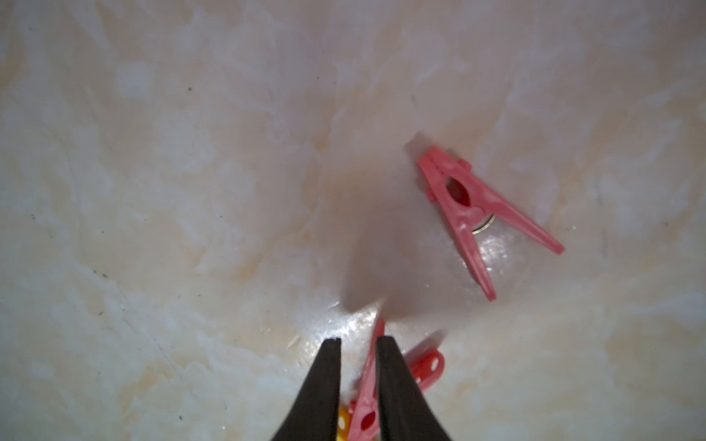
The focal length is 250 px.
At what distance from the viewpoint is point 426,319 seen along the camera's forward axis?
0.354 feet

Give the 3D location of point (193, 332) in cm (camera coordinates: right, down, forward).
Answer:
(-8.3, 5.5, 12.7)

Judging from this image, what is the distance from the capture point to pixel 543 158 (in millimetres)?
87

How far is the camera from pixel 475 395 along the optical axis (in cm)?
11.3

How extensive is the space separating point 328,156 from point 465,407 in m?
0.12

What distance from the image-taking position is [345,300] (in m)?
0.11

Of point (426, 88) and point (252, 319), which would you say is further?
point (252, 319)

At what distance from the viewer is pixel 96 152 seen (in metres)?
0.11

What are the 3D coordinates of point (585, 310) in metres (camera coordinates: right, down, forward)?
(0.092, 0.035, 0.099)

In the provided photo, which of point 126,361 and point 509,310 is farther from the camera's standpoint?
point 126,361

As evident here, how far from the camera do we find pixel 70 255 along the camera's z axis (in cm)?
12.6

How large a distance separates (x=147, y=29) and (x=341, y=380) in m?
0.16

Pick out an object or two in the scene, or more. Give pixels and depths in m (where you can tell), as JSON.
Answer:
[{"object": "yellow clothespin", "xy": [343, 422]}, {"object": "red-pink clothespin", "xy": [368, 386], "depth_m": 0.105}]

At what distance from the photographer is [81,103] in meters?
0.11

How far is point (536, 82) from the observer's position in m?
0.08

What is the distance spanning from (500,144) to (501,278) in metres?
0.05

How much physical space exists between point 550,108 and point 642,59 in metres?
0.03
